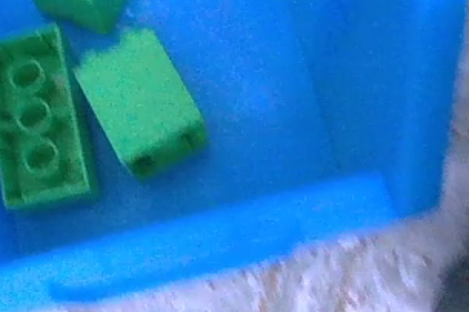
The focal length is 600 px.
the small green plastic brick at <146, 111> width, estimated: 3.1 cm
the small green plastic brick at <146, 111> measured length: 4.5 cm
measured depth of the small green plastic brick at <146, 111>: 20.3 cm
